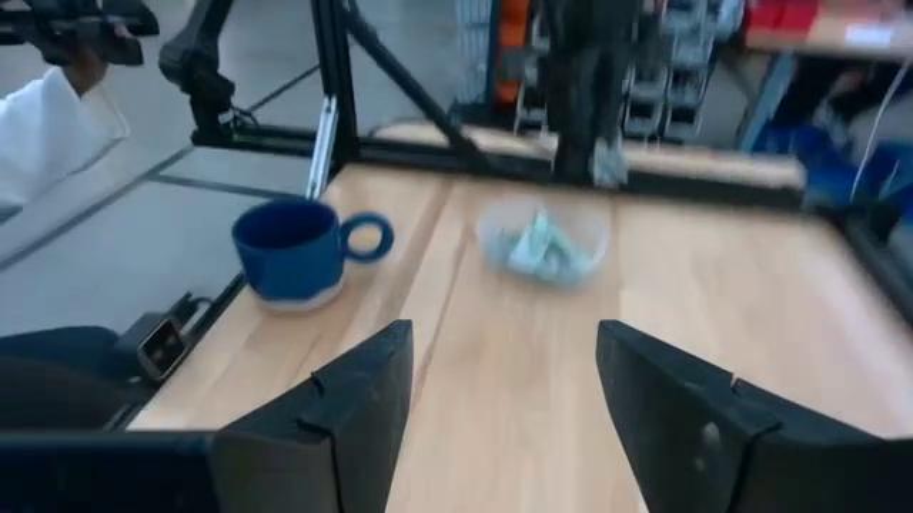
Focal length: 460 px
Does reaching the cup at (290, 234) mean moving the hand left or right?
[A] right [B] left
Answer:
B
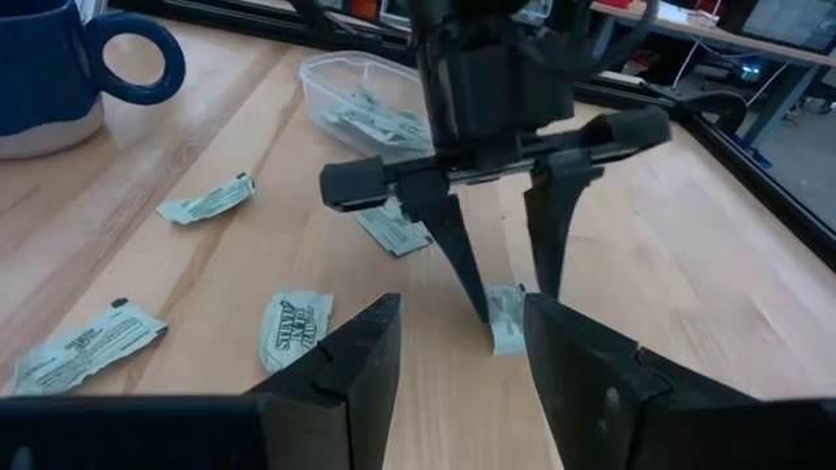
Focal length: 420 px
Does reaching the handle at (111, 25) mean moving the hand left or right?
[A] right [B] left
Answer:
B
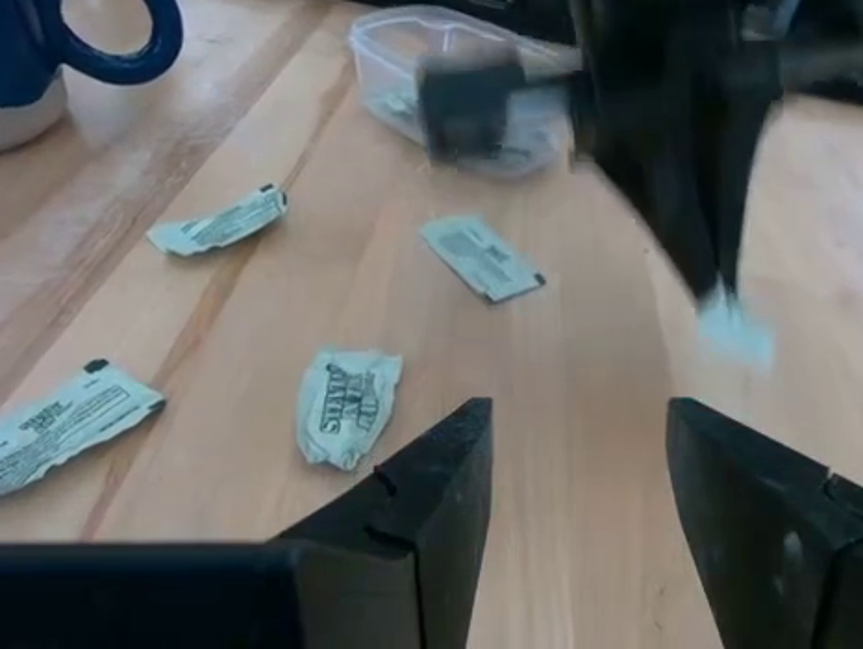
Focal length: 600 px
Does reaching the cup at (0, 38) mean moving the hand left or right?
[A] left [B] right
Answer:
A
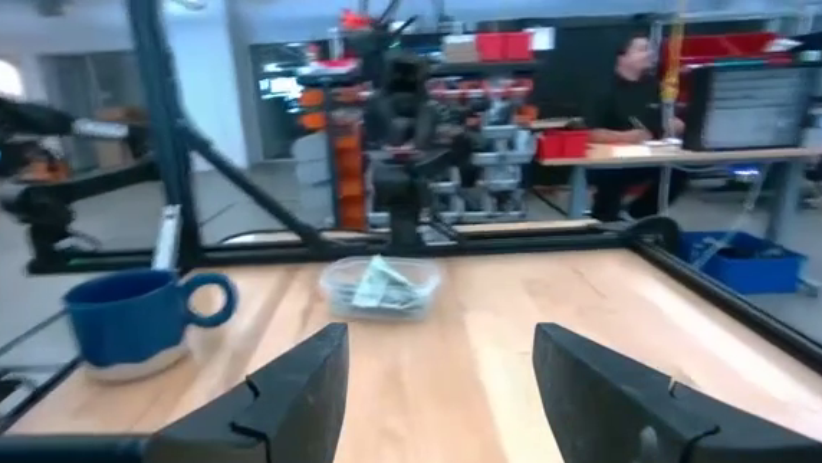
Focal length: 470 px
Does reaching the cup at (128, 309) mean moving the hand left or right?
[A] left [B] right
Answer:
A
